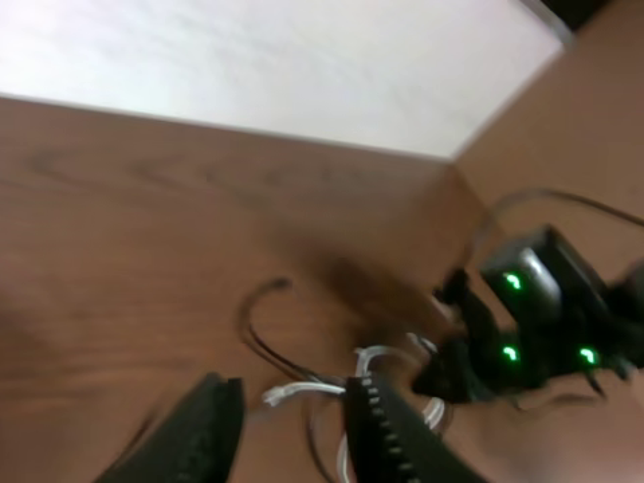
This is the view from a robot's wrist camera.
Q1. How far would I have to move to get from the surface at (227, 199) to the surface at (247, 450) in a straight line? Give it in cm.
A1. 31.3

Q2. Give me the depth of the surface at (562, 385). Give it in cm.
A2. 79.0

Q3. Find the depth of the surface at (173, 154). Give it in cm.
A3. 56.3

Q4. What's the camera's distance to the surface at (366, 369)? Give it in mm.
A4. 529

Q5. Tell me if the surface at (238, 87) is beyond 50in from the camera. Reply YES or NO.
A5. NO

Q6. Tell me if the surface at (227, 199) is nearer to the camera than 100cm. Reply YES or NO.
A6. YES

